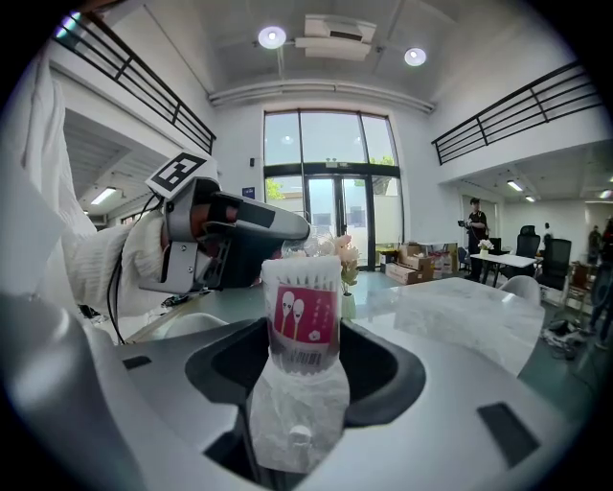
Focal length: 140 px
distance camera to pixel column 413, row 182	2.9 m.
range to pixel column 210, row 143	2.6 m.
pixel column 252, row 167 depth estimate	2.8 m.
